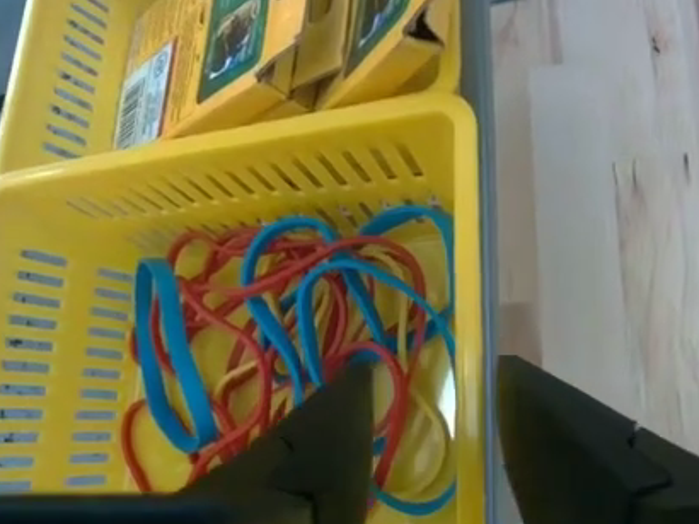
What distance along the pointing axis separates the jaws from the crayon boxes located at (242,23)?
(A) 54 millimeters
(B) 77 millimeters
(B)
hmm, the crayon boxes located at (242,23)... left of my hand or right?
(A) right
(B) left
(B)
Which direction, up or down in its own view, must the hand go to point right at the crayon boxes located at (242,23)?
(A) down
(B) up
(B)
